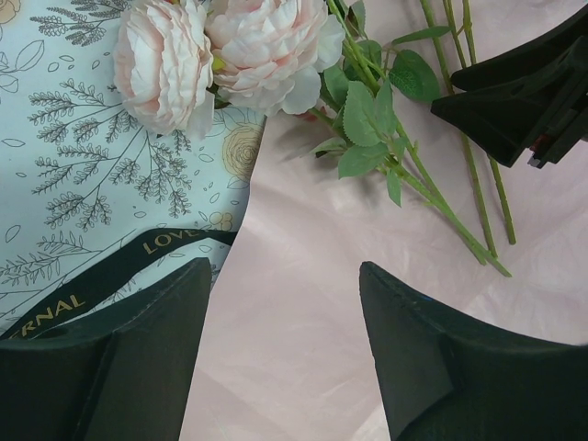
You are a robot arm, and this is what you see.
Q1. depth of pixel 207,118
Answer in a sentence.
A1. Looking through the camera, pixel 207,118 is about 7.7 inches away.

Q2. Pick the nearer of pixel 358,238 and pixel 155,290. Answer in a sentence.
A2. The nearer to the camera, of pixel 358,238 and pixel 155,290, is pixel 155,290.

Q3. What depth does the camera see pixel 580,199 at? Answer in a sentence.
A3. In camera coordinates, pixel 580,199 has a depth of 17.9 inches.

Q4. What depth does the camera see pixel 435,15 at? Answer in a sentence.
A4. Pixel 435,15 lies at roughly 12.0 inches from the camera.

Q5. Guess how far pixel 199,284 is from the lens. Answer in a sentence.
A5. Measured from the camera, pixel 199,284 is 5.3 inches away.

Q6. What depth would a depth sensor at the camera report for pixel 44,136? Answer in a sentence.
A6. In camera coordinates, pixel 44,136 has a depth of 7.9 inches.

